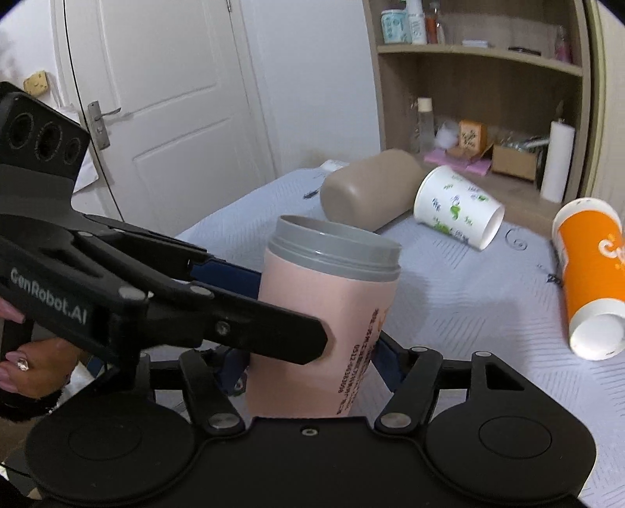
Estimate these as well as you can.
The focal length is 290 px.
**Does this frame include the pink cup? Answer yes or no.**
yes

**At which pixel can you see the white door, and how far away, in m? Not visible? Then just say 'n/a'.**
(x=156, y=98), 0.908 m

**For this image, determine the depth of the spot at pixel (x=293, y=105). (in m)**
around 1.209 m

